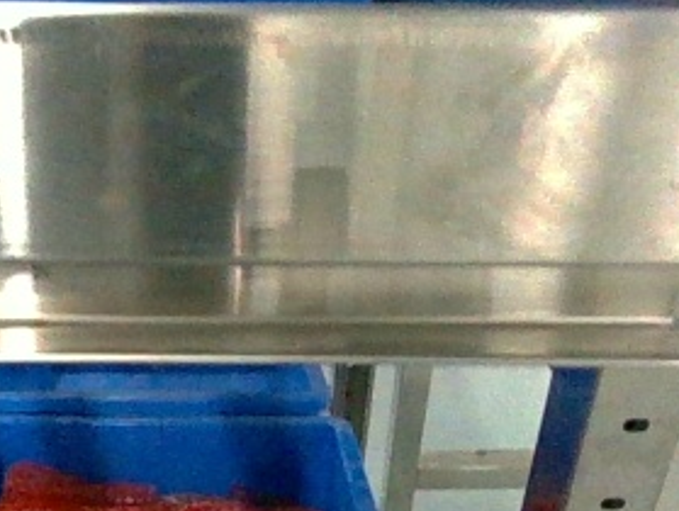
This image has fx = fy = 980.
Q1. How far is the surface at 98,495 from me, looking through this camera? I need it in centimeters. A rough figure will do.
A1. 83 centimeters.

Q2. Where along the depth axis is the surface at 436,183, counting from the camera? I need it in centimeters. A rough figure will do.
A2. 27 centimeters.

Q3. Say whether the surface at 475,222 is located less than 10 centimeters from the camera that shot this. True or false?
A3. False.

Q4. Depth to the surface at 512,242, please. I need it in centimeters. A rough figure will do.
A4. 28 centimeters.

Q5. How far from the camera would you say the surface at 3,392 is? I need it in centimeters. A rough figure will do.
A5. 89 centimeters.

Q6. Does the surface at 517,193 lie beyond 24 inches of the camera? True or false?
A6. False.

